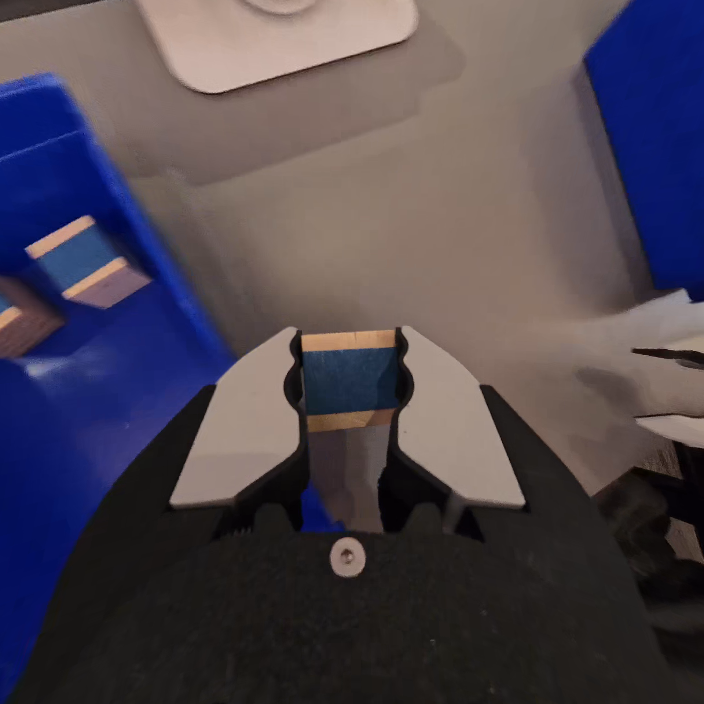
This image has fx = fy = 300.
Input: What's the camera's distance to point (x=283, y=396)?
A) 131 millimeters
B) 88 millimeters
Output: B) 88 millimeters
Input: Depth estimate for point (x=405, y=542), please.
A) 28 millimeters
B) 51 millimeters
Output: B) 51 millimeters
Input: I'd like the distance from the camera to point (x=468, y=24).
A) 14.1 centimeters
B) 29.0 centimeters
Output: B) 29.0 centimeters
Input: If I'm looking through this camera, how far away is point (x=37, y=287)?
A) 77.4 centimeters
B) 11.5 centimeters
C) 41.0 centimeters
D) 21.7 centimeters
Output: D) 21.7 centimeters
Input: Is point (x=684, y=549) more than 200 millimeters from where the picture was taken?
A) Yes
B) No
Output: A) Yes
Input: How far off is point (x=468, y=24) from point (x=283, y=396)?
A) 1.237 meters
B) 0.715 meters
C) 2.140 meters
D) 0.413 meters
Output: D) 0.413 meters
